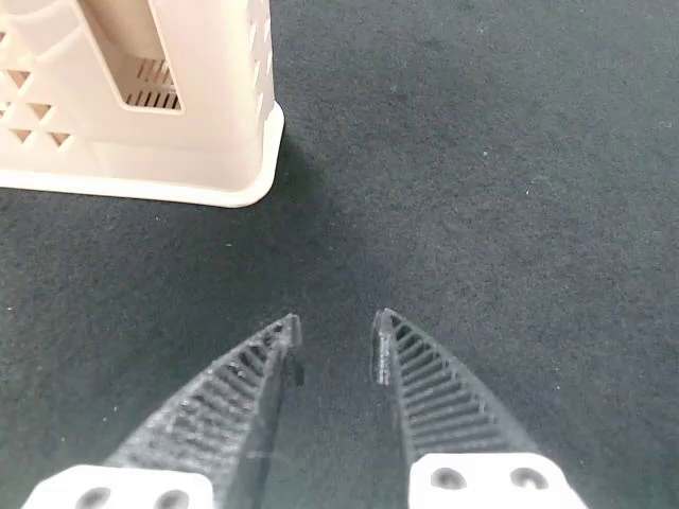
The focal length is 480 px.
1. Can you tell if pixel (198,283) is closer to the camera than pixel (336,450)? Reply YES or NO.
NO
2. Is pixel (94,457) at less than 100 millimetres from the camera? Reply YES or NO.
NO
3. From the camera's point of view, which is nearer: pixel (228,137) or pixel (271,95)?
Pixel (228,137) and pixel (271,95) differ in depth, and the closer of them is pixel (228,137).
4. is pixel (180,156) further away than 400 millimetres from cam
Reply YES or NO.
NO
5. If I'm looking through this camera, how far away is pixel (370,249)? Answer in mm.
The range from the camera to pixel (370,249) is 211 millimetres.
